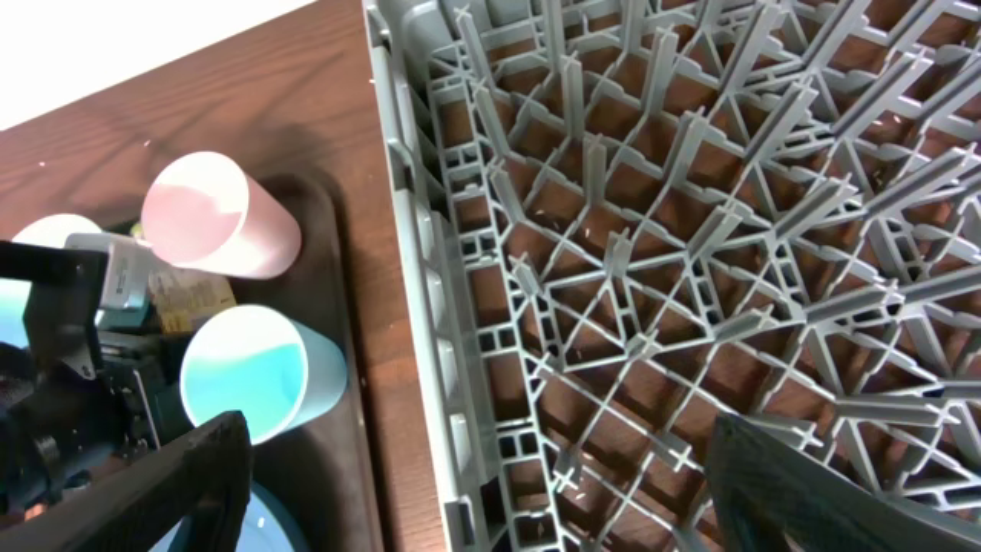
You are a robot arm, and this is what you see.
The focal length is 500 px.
In the tool frame, the grey rack seen at <685, 167> is offset from the fingertips by 12.0 cm to the right, 0.4 cm up and 23.0 cm forward.
To reach the light-blue cup seen at <264, 368>, the hand has to go left.
